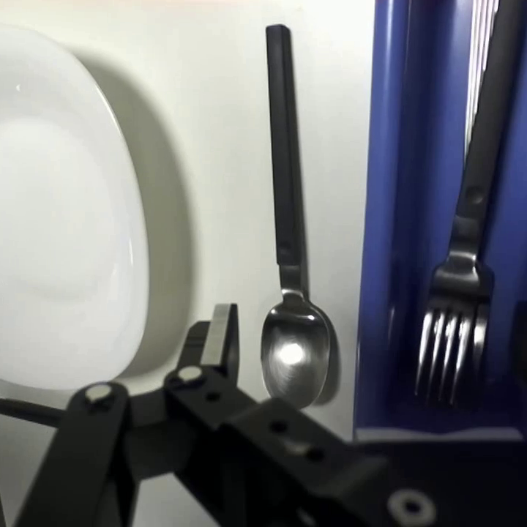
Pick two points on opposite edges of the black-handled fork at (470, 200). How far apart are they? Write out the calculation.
Real size ≈ 15.7 cm
Endpoints: (446, 404), (490, 36)
Size in pixels = √((490 - 446)² + (404 - 36)²) = 371 px
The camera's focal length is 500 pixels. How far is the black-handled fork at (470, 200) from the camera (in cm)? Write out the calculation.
Depth = focal length · real size / size in pixels = 500 · 15.7 / 371 = 21.2 cm
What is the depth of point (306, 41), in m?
0.230
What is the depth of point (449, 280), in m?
0.219
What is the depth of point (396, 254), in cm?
20.2
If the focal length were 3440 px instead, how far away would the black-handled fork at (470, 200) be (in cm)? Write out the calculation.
Depth = focal length · real size / size in pixels = 3440 · 15.7 / 371 = 145.6 cm
